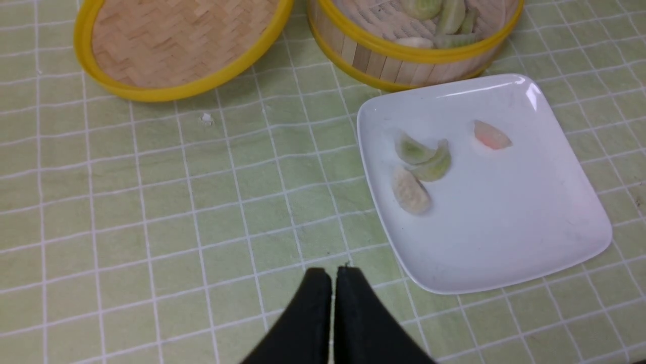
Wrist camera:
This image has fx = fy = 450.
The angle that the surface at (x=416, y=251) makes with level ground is 9 degrees.
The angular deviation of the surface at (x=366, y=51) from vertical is 3 degrees.
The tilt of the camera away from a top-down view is 25 degrees.
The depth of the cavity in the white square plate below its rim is 17 mm.
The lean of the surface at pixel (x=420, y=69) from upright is 2 degrees.
